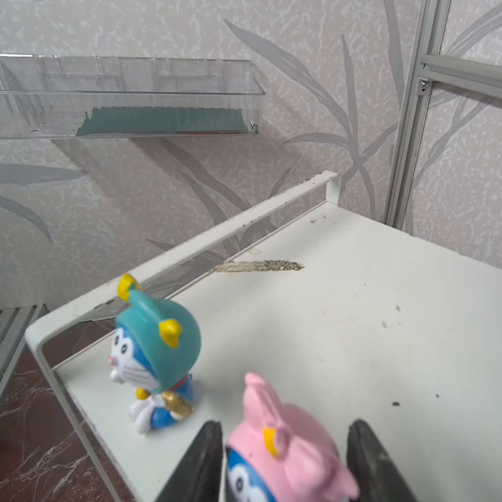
### Suppose a cable pulls the teal-hatted figurine located at (154, 351) and the pink-hatted figurine located at (290, 480) toward the lens at the same speed. Does the teal-hatted figurine located at (154, 351) arrive first?
No

### Is `depth(the pink-hatted figurine located at (290, 480)) - depth(the teal-hatted figurine located at (154, 351))` positive or negative?
Negative

### From the camera's view, would pushing the teal-hatted figurine located at (154, 351) on its right side make it slide toward the pink-hatted figurine located at (290, 480)?
No

### If the pink-hatted figurine located at (290, 480) were slid straight toward the teal-hatted figurine located at (154, 351), would it move right or left across the image?
Left

